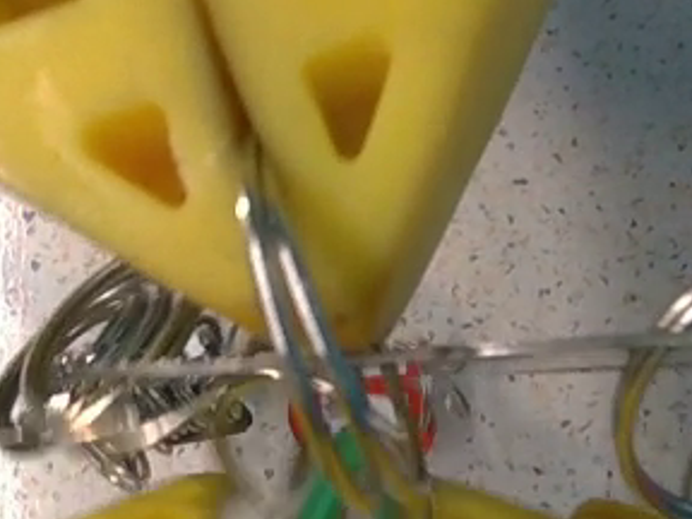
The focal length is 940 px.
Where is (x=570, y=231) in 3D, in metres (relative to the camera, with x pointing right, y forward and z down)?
(0.067, 0.288, -0.009)

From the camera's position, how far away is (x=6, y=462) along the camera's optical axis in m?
0.270

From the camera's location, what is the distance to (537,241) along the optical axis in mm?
288

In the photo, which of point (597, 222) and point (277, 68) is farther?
point (597, 222)

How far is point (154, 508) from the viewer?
8.4 cm

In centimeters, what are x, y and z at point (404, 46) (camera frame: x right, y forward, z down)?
(0.3, 5.1, -1.2)

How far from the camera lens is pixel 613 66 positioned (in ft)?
0.997

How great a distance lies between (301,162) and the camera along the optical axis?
0.053m

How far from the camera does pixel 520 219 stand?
11.41 inches

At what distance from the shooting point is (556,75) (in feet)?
0.995

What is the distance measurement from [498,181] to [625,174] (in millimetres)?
39

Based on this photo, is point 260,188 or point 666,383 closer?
point 260,188

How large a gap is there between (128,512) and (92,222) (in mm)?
38

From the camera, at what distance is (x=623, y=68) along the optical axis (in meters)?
0.304

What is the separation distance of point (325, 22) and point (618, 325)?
0.245 metres

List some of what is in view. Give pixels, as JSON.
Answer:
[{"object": "keyring", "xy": [582, 356]}]

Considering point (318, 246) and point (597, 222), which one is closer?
point (318, 246)

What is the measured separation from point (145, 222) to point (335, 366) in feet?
0.045
